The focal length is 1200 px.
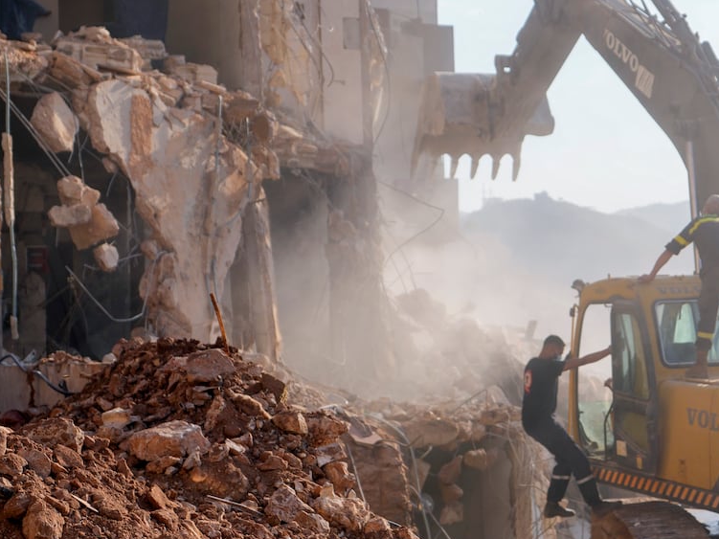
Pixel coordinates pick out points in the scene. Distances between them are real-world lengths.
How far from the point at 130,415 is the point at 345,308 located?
9.34 metres

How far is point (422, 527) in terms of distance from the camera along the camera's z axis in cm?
1203

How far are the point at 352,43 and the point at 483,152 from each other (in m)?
3.06

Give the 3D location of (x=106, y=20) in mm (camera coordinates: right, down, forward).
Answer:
(-3106, -3087, 15216)

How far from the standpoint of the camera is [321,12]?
15.8 m

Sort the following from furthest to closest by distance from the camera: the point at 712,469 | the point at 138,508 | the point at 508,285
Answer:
the point at 508,285 > the point at 712,469 > the point at 138,508

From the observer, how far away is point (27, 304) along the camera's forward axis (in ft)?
41.6

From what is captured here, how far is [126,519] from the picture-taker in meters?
4.28

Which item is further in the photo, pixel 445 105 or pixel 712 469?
pixel 445 105

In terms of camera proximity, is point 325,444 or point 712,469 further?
point 712,469

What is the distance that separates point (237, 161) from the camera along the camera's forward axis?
1197 cm

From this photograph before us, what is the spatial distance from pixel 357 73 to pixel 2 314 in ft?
23.8

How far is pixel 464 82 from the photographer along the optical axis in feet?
45.9

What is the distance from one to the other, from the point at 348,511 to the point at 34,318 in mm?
8210

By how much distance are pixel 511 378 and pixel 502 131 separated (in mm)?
5350

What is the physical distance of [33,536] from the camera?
3.98m

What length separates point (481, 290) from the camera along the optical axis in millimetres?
31071

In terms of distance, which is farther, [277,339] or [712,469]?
[277,339]

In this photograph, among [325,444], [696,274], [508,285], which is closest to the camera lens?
[325,444]

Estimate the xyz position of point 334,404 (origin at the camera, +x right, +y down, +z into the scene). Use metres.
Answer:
(-0.22, 1.24, 11.11)

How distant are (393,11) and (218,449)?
23.9 metres

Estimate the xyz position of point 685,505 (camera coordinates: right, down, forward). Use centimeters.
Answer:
(218, 158, 786)

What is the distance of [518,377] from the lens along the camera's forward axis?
708 inches
